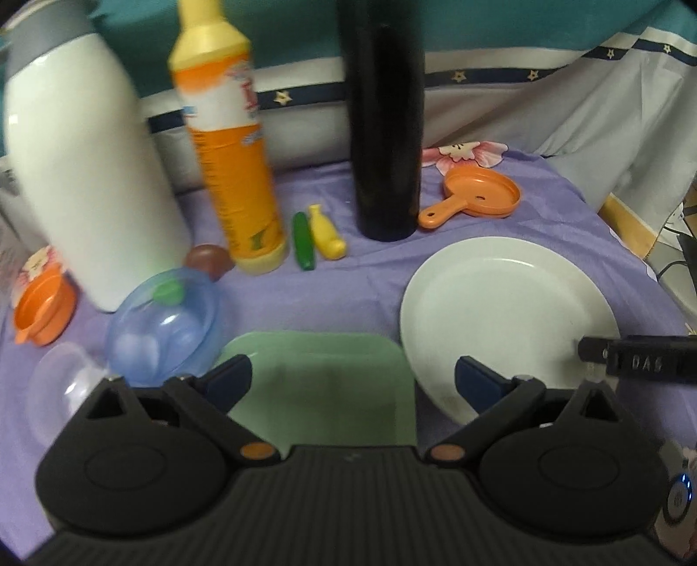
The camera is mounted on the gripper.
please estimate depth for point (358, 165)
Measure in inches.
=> 10.7 inches
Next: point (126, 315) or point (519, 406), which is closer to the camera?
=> Point (519, 406)
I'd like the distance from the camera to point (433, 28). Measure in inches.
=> 8.7 inches
